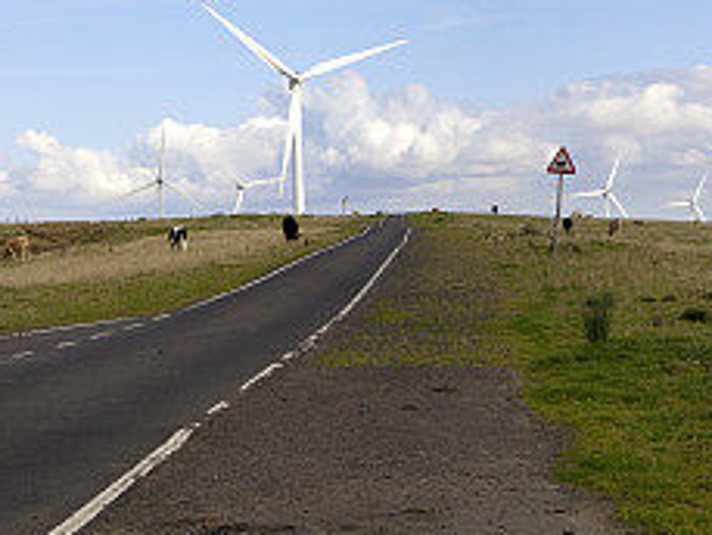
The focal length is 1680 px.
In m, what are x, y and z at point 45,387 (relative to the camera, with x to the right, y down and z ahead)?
(-4.06, 1.57, 22.24)

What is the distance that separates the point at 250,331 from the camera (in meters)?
32.3

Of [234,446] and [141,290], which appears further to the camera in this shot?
[141,290]

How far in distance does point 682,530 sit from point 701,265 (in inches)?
1646

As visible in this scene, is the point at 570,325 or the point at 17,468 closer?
the point at 17,468

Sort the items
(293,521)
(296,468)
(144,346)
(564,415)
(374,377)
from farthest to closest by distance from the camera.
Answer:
(144,346), (374,377), (564,415), (296,468), (293,521)

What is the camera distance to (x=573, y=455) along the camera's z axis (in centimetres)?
1540

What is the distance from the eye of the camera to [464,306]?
122 feet

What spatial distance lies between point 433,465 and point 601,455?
60.6 inches

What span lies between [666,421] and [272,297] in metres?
27.2

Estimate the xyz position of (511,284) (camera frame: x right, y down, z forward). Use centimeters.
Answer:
(417, 46, 4476)

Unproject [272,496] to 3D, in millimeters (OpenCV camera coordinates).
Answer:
(-668, 1838, 13557)

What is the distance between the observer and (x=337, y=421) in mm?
18156

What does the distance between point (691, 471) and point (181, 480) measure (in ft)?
14.3

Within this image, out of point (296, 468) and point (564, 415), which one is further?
point (564, 415)

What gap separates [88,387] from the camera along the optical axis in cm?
2218

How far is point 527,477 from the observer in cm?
1427

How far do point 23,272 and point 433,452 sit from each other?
4409 centimetres

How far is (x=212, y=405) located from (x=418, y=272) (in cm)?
3426

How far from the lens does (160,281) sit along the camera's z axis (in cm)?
5276

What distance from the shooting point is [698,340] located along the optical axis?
2448cm

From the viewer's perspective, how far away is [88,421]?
18.6m

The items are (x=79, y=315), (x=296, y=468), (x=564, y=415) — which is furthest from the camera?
(x=79, y=315)
